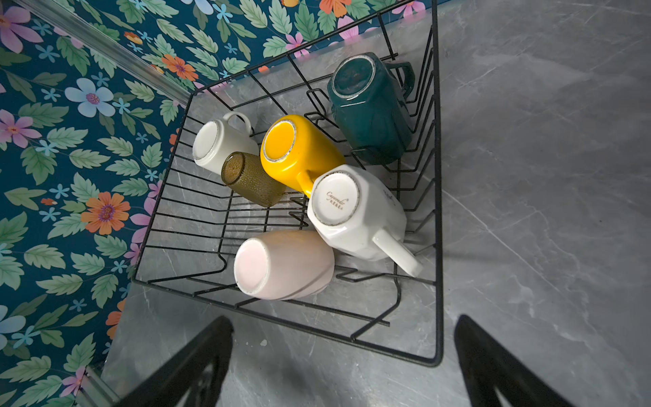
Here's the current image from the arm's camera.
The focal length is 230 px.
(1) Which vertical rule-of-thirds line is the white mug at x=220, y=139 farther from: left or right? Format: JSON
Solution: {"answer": "right"}
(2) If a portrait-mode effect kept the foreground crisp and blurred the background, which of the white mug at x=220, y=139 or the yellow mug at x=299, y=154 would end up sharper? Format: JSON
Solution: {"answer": "the yellow mug"}
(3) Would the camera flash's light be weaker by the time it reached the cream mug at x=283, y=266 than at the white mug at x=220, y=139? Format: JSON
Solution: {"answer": "no"}
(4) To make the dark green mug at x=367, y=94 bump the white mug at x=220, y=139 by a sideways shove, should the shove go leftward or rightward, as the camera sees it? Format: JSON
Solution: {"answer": "leftward"}
